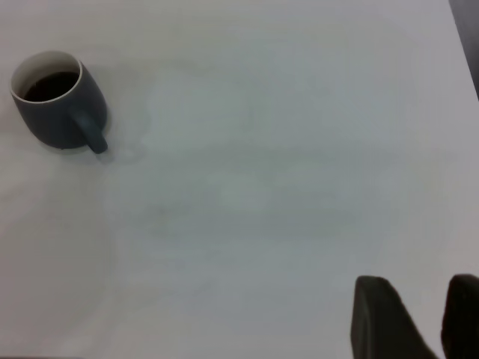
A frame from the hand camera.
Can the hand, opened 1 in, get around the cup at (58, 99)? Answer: no
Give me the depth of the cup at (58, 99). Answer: Around 19.5 in.
